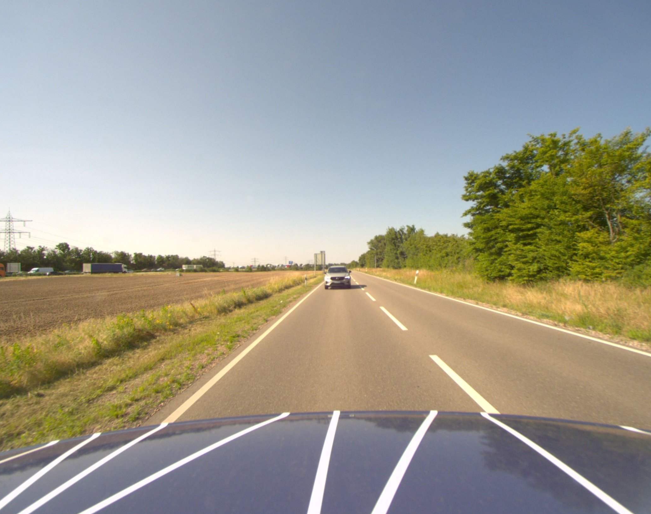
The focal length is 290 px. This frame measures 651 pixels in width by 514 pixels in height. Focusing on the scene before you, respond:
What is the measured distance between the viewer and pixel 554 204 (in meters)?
11.0

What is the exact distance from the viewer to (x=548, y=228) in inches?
462

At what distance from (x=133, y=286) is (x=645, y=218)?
47506mm

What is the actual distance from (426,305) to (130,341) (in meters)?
9.75

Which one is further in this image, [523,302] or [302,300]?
[302,300]

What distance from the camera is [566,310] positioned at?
8094mm

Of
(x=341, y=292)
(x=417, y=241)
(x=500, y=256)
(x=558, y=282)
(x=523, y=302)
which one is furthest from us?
(x=417, y=241)

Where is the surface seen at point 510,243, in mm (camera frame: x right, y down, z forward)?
(9544, -689, 14444)

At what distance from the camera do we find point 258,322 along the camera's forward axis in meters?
9.12

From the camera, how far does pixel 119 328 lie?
7.86 meters

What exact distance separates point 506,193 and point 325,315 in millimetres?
13386

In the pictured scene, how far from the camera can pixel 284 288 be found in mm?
23108

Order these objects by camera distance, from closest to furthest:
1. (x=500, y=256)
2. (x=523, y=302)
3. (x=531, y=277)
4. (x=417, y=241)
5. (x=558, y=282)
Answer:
1. (x=523, y=302)
2. (x=558, y=282)
3. (x=531, y=277)
4. (x=500, y=256)
5. (x=417, y=241)

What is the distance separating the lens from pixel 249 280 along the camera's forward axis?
4488 cm

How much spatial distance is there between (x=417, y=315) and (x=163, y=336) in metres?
7.32

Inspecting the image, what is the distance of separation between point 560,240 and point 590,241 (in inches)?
36.7

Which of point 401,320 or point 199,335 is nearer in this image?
point 199,335

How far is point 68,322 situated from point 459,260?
2782 centimetres

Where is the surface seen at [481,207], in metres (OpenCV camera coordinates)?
(9.37, -2.93, 16.91)

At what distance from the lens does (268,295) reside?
17889mm

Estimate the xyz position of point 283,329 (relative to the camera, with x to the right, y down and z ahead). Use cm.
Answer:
(-114, 201, 789)

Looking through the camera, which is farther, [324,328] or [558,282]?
[558,282]

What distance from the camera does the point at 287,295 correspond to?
17932mm
